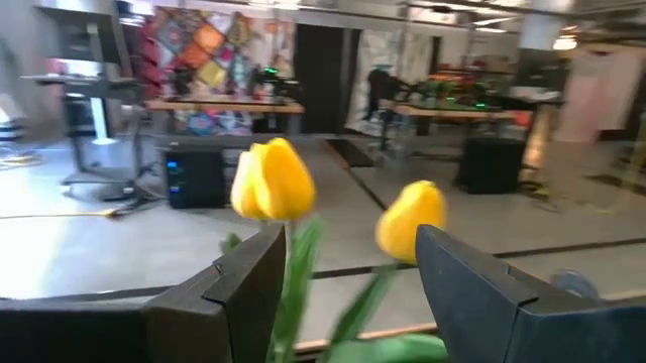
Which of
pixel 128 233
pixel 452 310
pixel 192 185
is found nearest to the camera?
pixel 452 310

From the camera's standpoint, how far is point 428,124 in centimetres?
368.7

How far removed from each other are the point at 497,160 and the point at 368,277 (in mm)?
2284

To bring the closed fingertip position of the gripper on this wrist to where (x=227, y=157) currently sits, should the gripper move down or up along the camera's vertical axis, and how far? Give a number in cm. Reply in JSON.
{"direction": "up", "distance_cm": 26.1}

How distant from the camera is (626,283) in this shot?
217.4cm

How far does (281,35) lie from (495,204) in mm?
3759

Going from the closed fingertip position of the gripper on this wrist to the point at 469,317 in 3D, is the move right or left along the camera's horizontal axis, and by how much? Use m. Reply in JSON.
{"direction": "right", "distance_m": 0.023}

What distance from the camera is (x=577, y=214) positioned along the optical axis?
3.21 meters

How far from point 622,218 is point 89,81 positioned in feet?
16.27

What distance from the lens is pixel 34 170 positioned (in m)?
3.28

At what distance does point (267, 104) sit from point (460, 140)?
7.552ft

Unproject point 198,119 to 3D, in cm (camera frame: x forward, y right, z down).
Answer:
(302.8, -117.6, -60.3)

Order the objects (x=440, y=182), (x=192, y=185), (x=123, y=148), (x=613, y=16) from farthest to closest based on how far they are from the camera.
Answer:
(x=613, y=16), (x=440, y=182), (x=123, y=148), (x=192, y=185)

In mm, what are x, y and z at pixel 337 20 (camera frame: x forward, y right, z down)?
(5005, 193, -2518)

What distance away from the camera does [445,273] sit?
0.276 ft

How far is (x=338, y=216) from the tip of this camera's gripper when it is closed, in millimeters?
2757

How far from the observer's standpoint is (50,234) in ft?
7.42

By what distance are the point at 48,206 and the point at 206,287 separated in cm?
339.0

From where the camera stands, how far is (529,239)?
105.35 inches

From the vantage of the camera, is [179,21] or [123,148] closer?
[123,148]

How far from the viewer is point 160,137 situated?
2848 millimetres

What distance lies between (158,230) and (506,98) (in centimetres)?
390.6

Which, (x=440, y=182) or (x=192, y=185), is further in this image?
(x=440, y=182)

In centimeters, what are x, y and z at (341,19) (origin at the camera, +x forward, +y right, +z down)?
(501.4, 25.6, -253.8)

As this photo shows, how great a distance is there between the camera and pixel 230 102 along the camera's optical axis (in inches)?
113.46

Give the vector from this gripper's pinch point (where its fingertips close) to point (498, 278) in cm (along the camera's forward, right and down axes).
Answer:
(-4.1, 2.6, 0.1)
